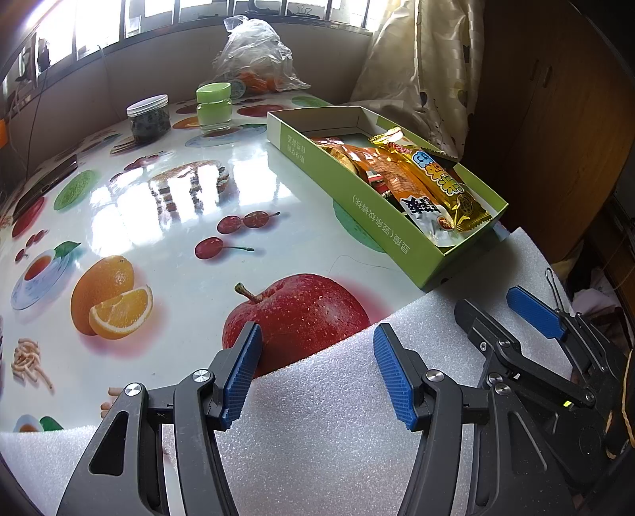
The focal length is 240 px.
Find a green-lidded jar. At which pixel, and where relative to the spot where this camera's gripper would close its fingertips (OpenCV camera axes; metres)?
(214, 105), offset (-0.141, -0.260, 0.135)

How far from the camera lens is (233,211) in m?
0.18

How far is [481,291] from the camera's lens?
5.98 inches

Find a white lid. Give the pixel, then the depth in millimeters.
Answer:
[147,104], 232 millimeters

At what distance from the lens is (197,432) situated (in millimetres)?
49

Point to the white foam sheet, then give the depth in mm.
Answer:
[337, 416], 99 mm

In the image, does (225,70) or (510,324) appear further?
(225,70)

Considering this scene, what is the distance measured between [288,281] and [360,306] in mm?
47

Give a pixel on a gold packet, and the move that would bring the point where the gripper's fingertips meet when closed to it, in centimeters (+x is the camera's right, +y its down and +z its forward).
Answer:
[440, 182], offset (10.2, -10.3, 4.2)

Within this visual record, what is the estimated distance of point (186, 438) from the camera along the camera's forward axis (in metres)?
0.05

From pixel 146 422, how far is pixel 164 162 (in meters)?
0.28

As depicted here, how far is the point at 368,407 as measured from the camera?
4.03 inches

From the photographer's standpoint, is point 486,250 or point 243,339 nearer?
point 243,339

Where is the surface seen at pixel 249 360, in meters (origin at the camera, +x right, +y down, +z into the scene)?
(-0.028, 0.040, 0.096)

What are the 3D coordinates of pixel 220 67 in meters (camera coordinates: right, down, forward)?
(-0.200, -0.417, 0.353)

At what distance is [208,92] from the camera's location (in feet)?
0.81

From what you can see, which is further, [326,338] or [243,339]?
[326,338]

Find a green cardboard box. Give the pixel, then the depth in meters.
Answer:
(359, 200), 0.175 meters

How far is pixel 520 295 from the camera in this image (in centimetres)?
13.4

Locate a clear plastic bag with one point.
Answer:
(256, 55)

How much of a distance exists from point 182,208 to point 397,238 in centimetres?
17.2

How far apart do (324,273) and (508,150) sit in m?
0.88

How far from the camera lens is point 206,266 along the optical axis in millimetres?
148
